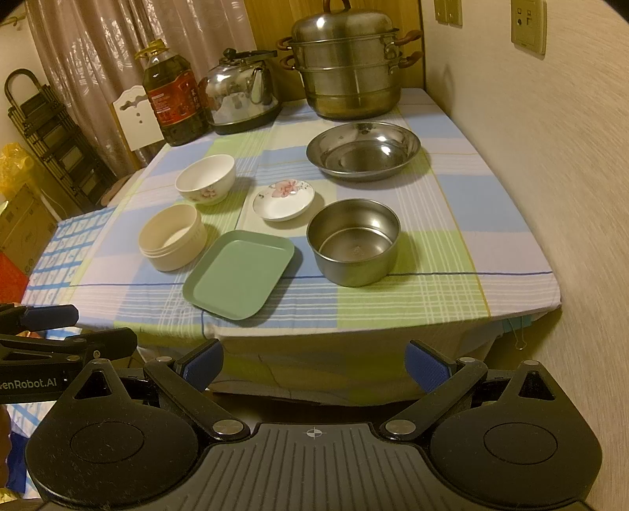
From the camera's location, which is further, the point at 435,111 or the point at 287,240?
the point at 435,111

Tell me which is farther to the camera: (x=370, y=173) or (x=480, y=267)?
(x=370, y=173)

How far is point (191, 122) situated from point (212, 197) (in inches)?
17.57

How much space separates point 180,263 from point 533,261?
0.522m

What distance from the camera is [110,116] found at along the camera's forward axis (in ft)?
5.200

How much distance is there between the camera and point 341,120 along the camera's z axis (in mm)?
676

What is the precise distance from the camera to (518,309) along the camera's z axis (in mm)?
285

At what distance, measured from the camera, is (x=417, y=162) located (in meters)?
0.502

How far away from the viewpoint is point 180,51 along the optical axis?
1.301 metres

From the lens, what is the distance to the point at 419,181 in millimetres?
467

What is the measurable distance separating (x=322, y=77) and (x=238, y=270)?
0.511 meters

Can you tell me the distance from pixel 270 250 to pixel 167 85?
2.125 feet

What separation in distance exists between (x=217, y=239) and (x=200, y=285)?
3.19 inches

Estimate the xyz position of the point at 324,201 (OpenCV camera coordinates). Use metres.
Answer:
(0.018, -0.115, 0.472)

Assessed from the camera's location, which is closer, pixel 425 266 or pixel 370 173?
pixel 425 266

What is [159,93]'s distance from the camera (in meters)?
0.642

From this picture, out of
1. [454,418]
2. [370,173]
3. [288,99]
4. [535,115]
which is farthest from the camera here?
[288,99]

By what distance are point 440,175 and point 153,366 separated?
0.517m

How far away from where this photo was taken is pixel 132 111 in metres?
1.333

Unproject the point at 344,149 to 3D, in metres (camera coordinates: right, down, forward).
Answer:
(0.063, -0.250, 0.559)

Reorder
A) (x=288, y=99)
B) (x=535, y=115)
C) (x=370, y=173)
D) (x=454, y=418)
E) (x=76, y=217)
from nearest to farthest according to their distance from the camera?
(x=454, y=418) < (x=535, y=115) < (x=370, y=173) < (x=288, y=99) < (x=76, y=217)

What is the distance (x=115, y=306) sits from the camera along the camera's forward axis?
41.2cm

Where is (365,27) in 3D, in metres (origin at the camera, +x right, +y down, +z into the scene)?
(0.114, -0.545, 0.479)
